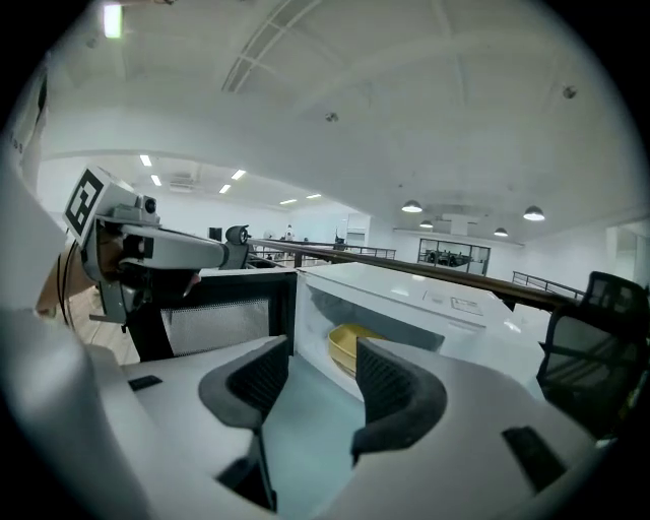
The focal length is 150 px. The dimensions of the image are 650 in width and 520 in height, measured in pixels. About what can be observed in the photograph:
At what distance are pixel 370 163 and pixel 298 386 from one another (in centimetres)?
439.9

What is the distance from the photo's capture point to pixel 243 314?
0.940 feet

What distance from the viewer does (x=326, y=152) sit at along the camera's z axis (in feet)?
9.149

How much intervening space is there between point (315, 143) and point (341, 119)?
68.2 cm

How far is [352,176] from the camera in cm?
348.2

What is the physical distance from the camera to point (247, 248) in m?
1.066

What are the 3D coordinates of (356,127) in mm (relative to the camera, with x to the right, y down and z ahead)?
(640, -2592, 2395)

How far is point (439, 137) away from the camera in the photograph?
7.013ft

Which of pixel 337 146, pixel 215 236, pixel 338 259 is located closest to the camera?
pixel 338 259

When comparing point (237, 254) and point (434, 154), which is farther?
point (434, 154)

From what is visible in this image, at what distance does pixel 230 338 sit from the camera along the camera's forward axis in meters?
0.275

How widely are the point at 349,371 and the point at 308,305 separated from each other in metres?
0.179

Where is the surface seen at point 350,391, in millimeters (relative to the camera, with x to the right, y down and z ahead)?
(59, 286, 274)

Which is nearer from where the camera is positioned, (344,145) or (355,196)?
(344,145)

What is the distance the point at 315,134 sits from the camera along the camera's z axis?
2461 mm

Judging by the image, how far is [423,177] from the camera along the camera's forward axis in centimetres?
358.0

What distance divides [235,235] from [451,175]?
502.7 cm

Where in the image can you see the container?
(350, 346)
